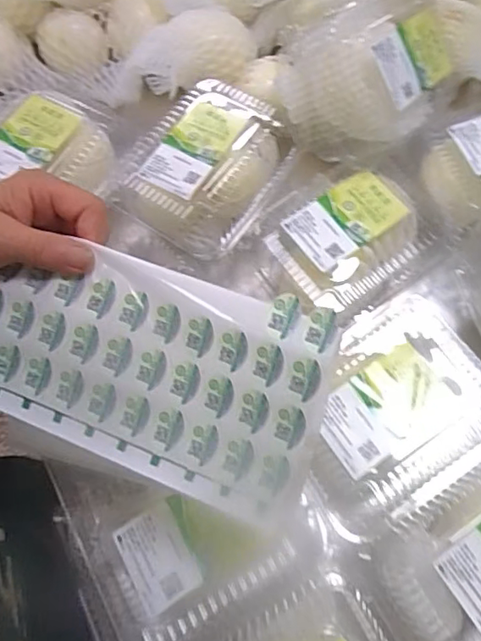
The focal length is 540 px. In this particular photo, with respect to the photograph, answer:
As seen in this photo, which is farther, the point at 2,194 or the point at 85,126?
the point at 85,126

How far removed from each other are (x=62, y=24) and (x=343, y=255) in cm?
42.6

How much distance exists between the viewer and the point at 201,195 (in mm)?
485

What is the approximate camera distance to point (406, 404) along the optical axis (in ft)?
1.362

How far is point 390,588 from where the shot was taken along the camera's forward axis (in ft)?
1.290

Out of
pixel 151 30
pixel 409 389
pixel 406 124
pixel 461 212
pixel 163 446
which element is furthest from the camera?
pixel 151 30

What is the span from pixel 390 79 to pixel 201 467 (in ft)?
1.128

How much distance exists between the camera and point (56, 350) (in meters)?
0.327

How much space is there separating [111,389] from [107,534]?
18.4cm

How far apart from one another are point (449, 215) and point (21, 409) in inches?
15.49

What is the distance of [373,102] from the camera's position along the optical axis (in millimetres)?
436

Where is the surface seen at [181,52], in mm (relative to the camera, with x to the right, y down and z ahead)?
(-61, -283, 558)

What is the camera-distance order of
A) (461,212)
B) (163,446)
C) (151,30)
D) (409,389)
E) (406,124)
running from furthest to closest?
1. (151,30)
2. (461,212)
3. (406,124)
4. (409,389)
5. (163,446)

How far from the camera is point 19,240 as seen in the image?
12.25 inches

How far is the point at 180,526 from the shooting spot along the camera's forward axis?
395 mm

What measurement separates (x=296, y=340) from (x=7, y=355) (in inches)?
6.82

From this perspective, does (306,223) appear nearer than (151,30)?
Yes

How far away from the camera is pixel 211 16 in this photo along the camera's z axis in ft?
1.871

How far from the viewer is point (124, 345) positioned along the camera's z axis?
1.041 ft

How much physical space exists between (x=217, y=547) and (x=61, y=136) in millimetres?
387

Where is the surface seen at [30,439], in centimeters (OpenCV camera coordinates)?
(-14.3, 8.0, 40.1)

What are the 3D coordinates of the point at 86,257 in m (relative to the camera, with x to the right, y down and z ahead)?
(-0.086, -0.037, 0.317)

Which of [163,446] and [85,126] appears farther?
[85,126]
